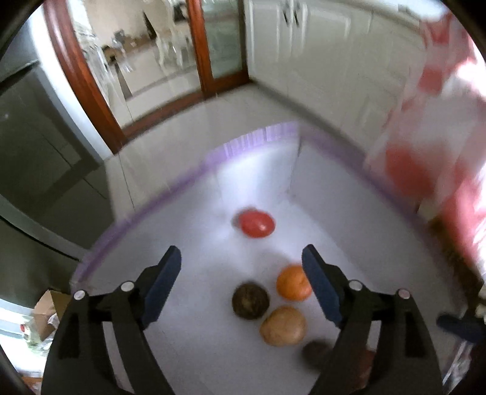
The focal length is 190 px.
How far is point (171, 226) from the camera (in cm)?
15.4
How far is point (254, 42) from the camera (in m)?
0.85
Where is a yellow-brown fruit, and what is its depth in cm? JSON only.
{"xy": [283, 326], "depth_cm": 13.9}
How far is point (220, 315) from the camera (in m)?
0.18
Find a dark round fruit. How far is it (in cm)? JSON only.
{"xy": [251, 301], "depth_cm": 16.7}
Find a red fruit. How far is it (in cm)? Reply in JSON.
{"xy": [257, 224], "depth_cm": 20.7}
